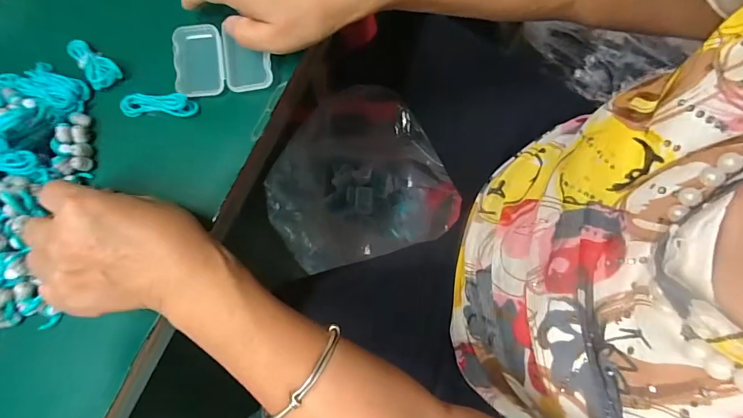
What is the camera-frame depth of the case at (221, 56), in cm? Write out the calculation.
Edge pixels: (173, 60), (271, 60)
Physical size across the line of sight ≈ 7.8 cm
Size in the image = 271 − 173 = 98 px
Focal length ≈ 380 px
Depth = focal length × physical size ÷ size in the image = 380 × 7.8 ÷ 98 = 30.2 cm
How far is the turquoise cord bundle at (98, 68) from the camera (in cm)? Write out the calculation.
Edge pixels: (76, 39), (109, 87)
Physical size across the line of sight ≈ 4.6 cm
Size in the image = √((109 − 76)² + (87 − 39)²) = 58 px
Depth = focal length × physical size ÷ size in the image = 380 × 4.6 ÷ 58 = 30.1 cm
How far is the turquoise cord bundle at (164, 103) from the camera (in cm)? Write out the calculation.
Edge pixels: (119, 105), (199, 105)
Physical size across the line of sight ≈ 6.2 cm
Size in the image = 199 − 119 = 80 px
Depth = focal length × physical size ÷ size in the image = 380 × 6.2 ÷ 80 = 29.4 cm
